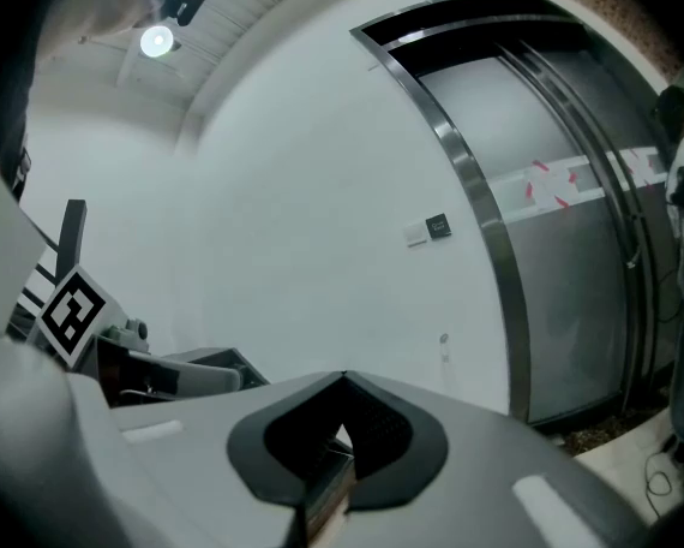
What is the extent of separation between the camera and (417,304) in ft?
2.407

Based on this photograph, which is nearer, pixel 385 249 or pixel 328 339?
pixel 385 249

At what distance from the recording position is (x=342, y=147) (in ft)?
3.011

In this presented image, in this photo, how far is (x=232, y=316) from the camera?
139.9 cm

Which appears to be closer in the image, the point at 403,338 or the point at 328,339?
the point at 403,338

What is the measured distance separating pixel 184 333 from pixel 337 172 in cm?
298.8

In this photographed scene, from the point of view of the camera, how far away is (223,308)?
1467mm

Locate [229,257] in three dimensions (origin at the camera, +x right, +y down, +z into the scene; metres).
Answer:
(-0.952, -0.146, 1.410)

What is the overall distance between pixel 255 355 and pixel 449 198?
158.3 cm

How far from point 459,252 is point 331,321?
0.685 m

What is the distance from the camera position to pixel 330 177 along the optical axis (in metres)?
0.949

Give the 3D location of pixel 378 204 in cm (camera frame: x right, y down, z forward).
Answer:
(17.1, -32.8, 82.2)

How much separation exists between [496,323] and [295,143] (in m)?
1.515

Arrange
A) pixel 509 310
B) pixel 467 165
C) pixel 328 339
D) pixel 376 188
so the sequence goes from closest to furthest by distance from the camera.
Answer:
pixel 509 310, pixel 467 165, pixel 376 188, pixel 328 339

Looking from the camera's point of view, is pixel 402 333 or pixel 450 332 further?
pixel 402 333

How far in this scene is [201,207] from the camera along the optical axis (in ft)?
5.882

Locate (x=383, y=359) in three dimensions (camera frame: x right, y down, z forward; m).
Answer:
(0.196, 0.408, 0.795)

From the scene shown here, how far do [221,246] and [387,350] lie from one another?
1.601 m

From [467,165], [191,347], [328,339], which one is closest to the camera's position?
[467,165]

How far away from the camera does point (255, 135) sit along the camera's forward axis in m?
1.323

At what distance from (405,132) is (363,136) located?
229 millimetres

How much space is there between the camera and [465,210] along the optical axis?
64.4 centimetres

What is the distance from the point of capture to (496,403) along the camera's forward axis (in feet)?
1.750
